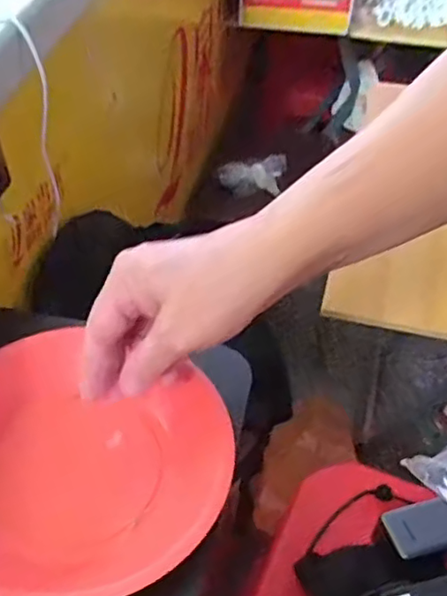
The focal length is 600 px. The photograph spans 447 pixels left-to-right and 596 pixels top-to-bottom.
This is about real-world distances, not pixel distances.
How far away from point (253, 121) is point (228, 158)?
0.147 m

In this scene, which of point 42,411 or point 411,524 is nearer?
point 42,411

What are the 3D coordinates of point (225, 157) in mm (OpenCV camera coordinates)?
(0, -438, 2064)

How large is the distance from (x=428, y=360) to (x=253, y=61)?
1.117m

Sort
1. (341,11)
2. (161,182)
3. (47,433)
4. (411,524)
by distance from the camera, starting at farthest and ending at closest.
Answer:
1. (341,11)
2. (161,182)
3. (411,524)
4. (47,433)

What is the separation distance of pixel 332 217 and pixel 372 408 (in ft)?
3.398

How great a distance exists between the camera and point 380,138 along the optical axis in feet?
1.085

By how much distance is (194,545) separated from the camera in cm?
31.8

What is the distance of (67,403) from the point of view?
0.403 meters

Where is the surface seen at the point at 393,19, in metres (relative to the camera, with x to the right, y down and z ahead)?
(0.356, -0.578, 1.446)

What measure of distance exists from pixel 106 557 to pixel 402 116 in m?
0.284

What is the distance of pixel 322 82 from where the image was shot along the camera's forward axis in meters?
2.045

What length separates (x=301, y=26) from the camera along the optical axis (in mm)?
1372

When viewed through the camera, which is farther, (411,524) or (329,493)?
(329,493)

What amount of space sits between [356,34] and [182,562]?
4.413 feet

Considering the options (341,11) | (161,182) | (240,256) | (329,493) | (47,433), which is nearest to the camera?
(240,256)

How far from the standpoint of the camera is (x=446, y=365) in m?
1.500

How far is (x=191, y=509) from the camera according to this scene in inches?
13.41

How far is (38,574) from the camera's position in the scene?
31.0 centimetres

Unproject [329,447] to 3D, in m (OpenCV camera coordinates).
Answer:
(0.205, 0.291, 1.154)

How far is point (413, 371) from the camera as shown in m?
1.469

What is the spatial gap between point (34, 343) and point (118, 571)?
0.188 metres

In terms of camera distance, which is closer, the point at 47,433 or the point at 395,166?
the point at 395,166
